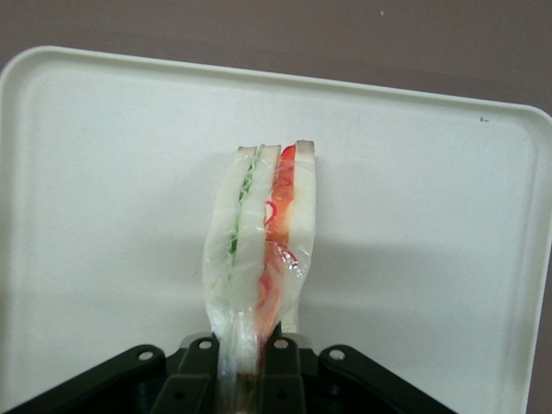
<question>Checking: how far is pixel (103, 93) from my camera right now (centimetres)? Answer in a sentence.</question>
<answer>The range from the camera to pixel (103, 93) is 22.0 centimetres.</answer>
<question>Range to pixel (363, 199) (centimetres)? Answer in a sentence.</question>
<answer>Seen from the camera, pixel (363, 199) lies at a depth of 23.5 centimetres.</answer>
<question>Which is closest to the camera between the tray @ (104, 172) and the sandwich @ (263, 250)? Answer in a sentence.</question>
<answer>For the tray @ (104, 172) versus the sandwich @ (263, 250), closer to the camera is the sandwich.</answer>
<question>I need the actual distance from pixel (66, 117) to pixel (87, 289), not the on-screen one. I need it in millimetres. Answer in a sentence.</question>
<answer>A straight line from pixel (66, 117) to pixel (87, 289) would be 116 millimetres long.</answer>
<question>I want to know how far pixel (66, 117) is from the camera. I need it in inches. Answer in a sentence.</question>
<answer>Measured from the camera, pixel (66, 117) is 8.6 inches away.</answer>
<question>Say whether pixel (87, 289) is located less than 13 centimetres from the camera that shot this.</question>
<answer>No</answer>
